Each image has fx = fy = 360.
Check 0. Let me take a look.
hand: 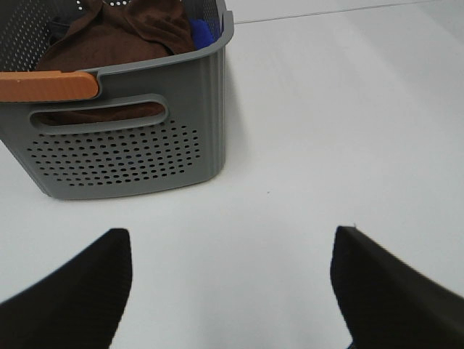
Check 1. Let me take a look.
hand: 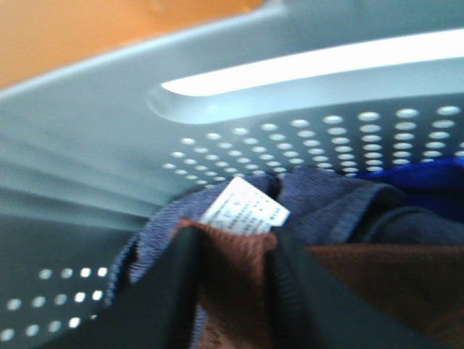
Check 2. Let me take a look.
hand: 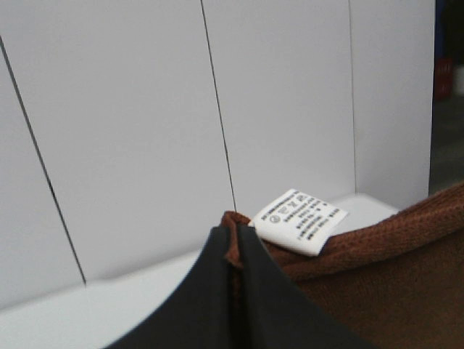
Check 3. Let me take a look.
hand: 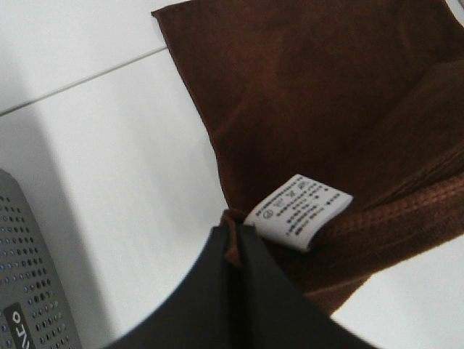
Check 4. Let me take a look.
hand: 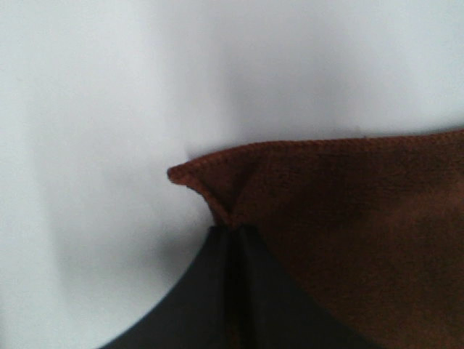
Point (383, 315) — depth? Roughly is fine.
125 millimeters
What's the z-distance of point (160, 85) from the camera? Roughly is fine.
143 millimeters
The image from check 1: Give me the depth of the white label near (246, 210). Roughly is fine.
129 millimeters
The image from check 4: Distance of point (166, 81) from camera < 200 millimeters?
yes
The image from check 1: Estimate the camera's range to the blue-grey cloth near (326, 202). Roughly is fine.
144 millimeters
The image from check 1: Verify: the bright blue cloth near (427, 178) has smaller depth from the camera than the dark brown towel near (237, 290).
no
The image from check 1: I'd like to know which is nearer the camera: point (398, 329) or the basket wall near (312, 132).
point (398, 329)
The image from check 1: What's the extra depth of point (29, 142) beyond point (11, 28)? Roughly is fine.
37 millimeters
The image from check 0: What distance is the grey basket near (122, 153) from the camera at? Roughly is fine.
368 millimeters
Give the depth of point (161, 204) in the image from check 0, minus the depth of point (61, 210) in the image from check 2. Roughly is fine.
-333 millimeters
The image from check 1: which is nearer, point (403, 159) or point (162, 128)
point (162, 128)
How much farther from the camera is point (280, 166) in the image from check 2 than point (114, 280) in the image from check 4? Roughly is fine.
835 millimeters
